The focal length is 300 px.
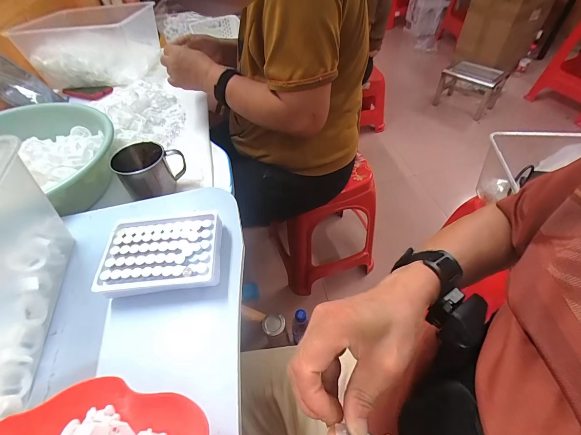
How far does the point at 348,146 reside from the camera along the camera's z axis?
26.06 inches

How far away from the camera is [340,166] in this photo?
26.71 inches

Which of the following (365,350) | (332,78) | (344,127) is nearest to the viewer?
(365,350)

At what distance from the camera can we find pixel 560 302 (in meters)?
0.209

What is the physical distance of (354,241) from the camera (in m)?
1.281

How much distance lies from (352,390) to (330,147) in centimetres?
48.1

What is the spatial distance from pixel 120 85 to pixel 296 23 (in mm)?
556

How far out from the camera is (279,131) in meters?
0.546

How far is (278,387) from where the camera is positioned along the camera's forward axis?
384 millimetres

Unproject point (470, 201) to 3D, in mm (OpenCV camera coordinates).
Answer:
(461, -40, 759)

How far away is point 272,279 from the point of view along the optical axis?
135.5cm

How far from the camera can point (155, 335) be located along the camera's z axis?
0.316 m

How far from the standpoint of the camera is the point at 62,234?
38.2 cm

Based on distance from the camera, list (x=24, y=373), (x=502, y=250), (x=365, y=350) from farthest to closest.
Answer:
(x=502, y=250)
(x=24, y=373)
(x=365, y=350)

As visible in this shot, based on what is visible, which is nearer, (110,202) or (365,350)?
(365,350)

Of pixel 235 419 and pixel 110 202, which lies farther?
pixel 110 202

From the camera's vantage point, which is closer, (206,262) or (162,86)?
(206,262)

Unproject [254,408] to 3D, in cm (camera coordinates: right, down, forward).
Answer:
(-4.7, 24.9, 38.6)

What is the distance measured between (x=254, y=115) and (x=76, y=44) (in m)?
0.603

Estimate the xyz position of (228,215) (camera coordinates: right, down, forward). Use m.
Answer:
(-0.083, -0.003, 0.398)

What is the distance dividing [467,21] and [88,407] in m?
2.846

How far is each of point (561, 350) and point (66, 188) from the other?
57.1 cm
